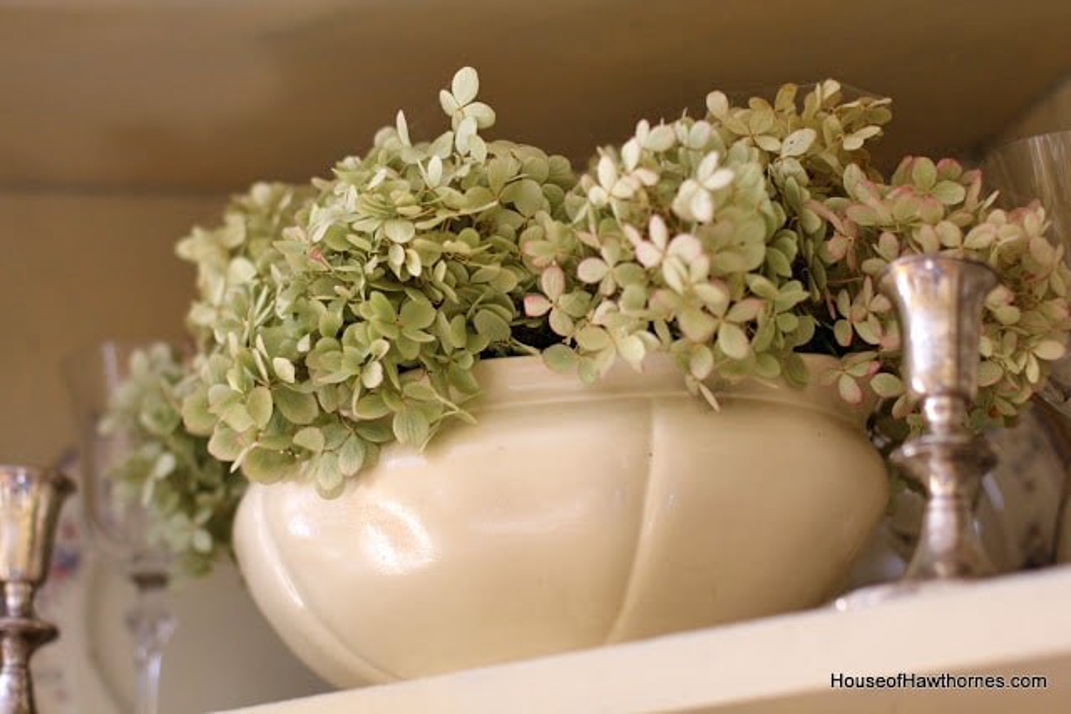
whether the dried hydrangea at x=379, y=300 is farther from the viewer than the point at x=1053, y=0 No.
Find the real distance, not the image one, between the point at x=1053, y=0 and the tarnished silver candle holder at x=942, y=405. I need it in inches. They're about 13.0 in apart.
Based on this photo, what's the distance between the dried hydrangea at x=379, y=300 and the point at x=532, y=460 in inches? The distance is about 3.0 in.
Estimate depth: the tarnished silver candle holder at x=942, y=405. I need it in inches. About 28.6 in.
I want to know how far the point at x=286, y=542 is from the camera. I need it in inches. About 32.9 in.
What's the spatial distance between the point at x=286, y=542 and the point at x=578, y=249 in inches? Looks like 6.0 in.
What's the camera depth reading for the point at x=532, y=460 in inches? 30.9 in from the camera.
